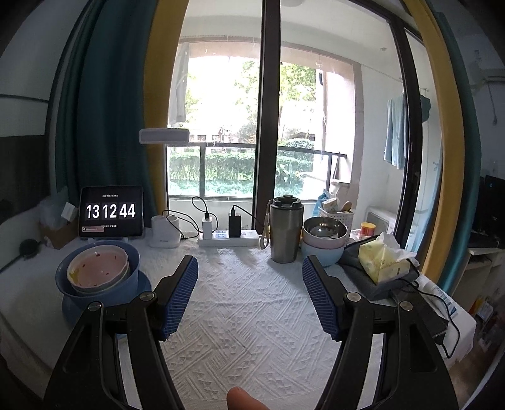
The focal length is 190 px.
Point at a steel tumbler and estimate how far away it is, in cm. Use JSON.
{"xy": [286, 232], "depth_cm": 47.1}
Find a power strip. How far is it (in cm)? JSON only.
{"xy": [229, 241], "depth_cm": 57.7}
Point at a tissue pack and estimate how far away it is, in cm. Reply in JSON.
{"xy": [383, 260], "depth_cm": 33.9}
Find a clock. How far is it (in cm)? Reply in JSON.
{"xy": [111, 211], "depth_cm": 52.3}
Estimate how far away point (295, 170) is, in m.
2.216
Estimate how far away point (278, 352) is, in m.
0.228
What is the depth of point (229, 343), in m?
0.245
